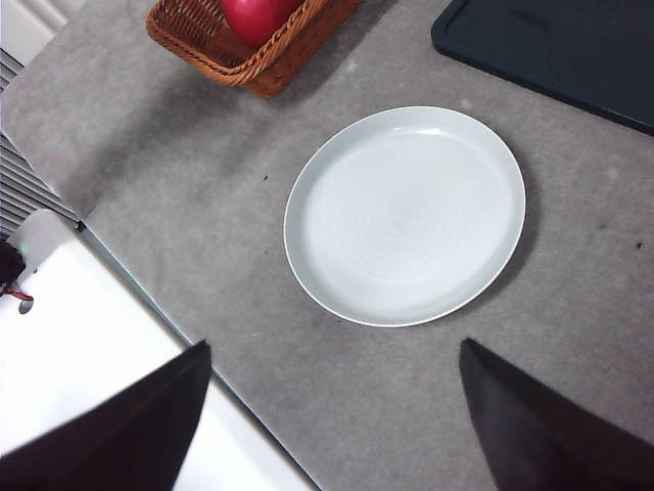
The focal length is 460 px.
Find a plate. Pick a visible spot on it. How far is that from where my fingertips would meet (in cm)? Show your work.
Where the fingertips would meet: at (338, 354), depth ≈ 12.3 cm
Plate: at (404, 215), depth ≈ 36.3 cm
Ahead = object depth - fingertip depth = 36.3 - 12.3 = 24.0 cm
Right of the fingertips ≈ 5.4 cm
Down from the fingertips ≈ -5.2 cm
Distance = sqrt(ahead^2 + right^2 + down^2) = sqrt(24.0^2 + 5.4^2 + (-5.2)^2) = 25.1 cm
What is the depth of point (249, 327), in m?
0.377
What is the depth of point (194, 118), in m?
0.503
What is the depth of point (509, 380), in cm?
9.7
